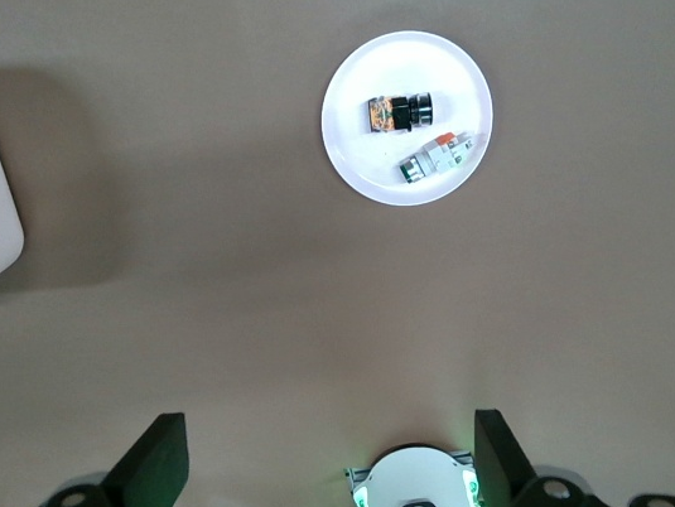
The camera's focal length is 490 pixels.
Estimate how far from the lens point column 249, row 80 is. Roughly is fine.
That's 52 centimeters.

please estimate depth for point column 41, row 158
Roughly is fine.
56 centimeters or so.

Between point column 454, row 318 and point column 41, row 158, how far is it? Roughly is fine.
That's roughly 52 centimeters.

